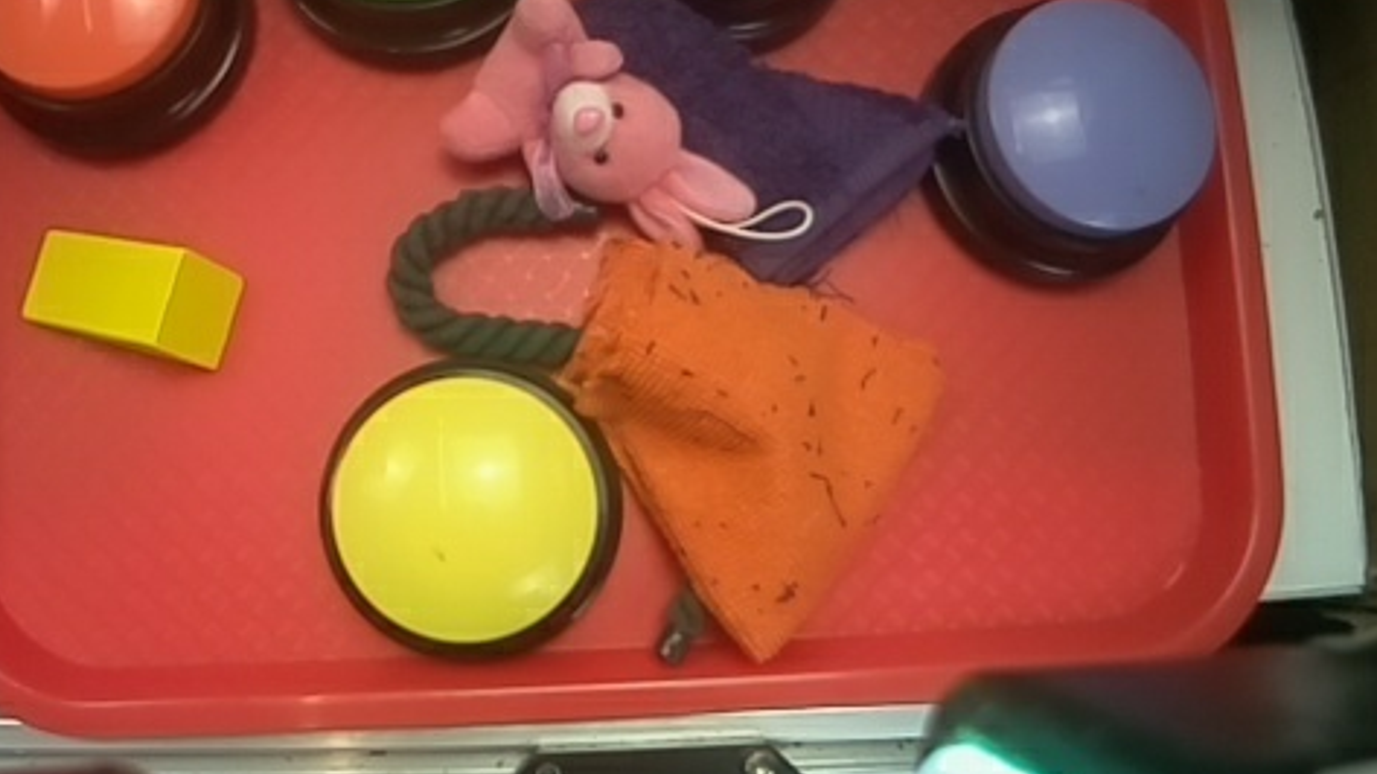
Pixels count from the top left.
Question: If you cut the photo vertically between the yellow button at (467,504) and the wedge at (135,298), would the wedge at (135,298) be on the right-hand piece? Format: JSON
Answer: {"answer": "no"}

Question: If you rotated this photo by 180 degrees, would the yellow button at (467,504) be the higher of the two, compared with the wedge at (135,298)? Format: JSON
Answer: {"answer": "yes"}

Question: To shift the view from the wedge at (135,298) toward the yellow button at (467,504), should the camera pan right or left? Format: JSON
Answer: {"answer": "right"}

